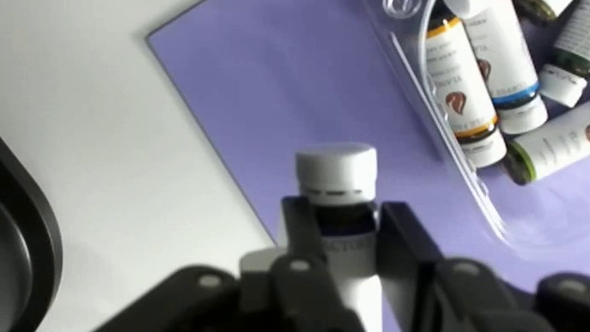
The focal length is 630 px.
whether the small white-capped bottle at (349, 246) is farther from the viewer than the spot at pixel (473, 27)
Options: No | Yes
No
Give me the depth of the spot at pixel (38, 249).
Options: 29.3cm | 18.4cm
29.3cm
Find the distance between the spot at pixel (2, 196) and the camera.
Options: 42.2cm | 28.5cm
28.5cm
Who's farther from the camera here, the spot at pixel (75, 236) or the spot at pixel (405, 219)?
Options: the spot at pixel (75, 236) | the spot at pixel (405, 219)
the spot at pixel (75, 236)
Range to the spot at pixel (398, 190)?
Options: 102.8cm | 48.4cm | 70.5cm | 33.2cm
33.2cm
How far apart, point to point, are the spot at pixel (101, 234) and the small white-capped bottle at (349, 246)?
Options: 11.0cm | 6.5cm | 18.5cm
18.5cm
